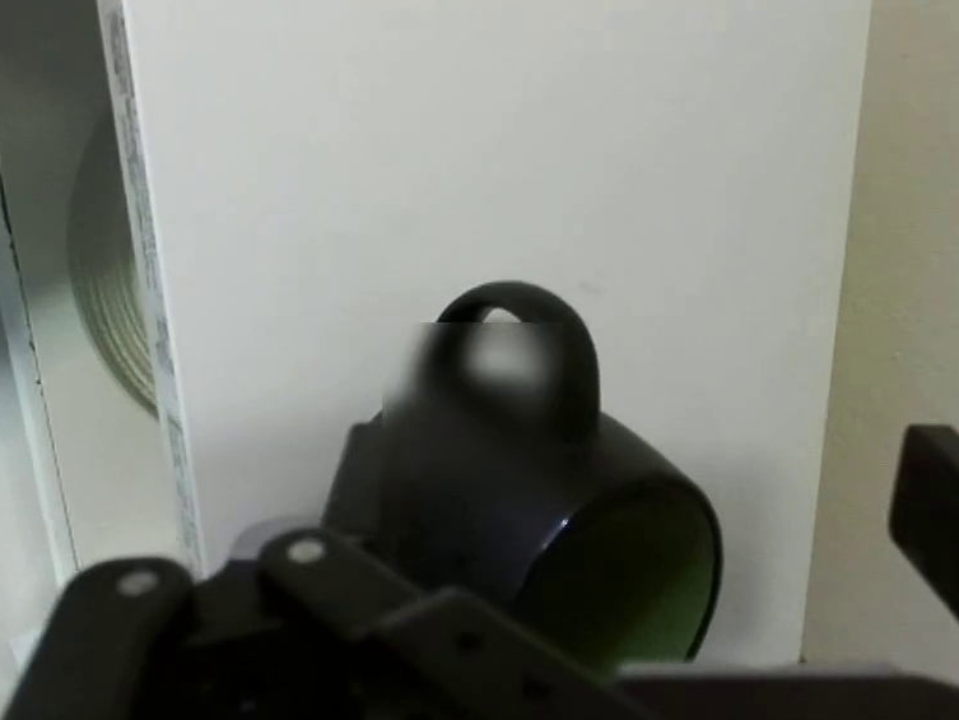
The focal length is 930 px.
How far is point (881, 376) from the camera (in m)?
0.608
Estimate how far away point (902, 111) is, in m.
0.547
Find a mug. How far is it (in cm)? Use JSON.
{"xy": [475, 500], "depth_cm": 26.7}
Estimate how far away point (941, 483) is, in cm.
14.6
